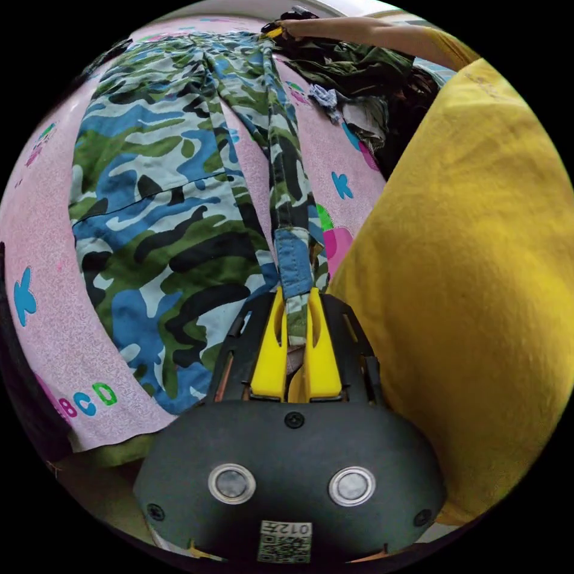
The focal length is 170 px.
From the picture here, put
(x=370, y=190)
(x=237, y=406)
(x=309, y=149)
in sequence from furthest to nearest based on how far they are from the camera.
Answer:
(x=370, y=190), (x=309, y=149), (x=237, y=406)

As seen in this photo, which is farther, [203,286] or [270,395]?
[203,286]

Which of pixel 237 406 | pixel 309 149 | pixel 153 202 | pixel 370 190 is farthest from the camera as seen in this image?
pixel 370 190

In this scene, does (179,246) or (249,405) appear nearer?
(249,405)

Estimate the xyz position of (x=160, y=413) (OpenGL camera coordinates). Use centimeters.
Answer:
(-17.7, -17.3, -15.2)

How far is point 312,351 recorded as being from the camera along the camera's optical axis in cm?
7.6

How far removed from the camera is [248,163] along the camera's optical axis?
0.22 meters

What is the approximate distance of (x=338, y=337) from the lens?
8.3 centimetres

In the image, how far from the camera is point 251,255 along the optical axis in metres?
0.24

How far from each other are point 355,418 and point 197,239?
0.23 metres

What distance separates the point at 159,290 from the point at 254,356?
7.06 inches

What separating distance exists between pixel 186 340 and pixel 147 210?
0.18 meters

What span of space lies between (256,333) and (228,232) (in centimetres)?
18.0

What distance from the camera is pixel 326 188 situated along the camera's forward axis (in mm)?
325

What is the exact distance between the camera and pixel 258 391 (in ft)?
0.20

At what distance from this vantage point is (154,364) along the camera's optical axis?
0.521 feet

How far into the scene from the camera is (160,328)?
0.17 meters

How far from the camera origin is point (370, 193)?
448 millimetres

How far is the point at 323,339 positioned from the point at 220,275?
7.12 inches

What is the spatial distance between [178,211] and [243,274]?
12.8 centimetres

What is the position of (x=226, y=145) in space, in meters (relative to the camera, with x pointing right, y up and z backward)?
(-0.096, 0.224, -0.203)

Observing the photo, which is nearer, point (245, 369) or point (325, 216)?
point (245, 369)

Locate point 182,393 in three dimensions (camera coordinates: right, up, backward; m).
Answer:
(-0.141, -0.142, -0.175)
